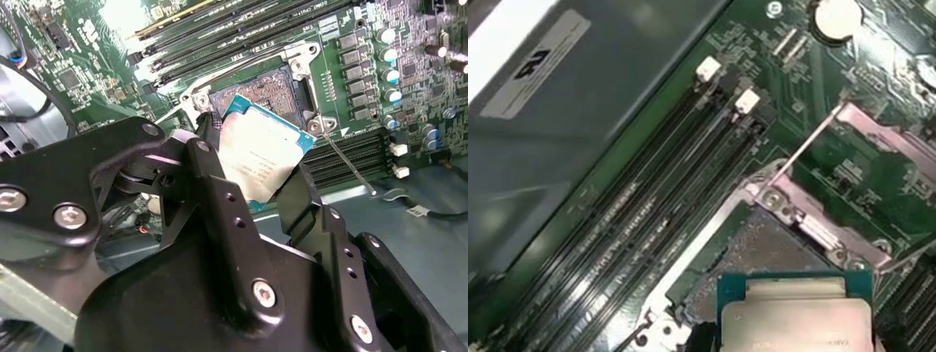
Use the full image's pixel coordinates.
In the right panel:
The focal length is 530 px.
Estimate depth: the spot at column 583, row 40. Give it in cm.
Somewhere near 13.1 cm.

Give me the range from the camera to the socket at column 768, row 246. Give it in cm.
Around 22.8 cm.

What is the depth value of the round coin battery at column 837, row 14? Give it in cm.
21.9 cm from the camera.

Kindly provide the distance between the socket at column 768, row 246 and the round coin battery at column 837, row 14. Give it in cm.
It comes to 10.4 cm.

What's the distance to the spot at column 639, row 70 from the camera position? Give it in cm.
Somewhere near 19.4 cm.

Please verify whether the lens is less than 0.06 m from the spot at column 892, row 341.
No

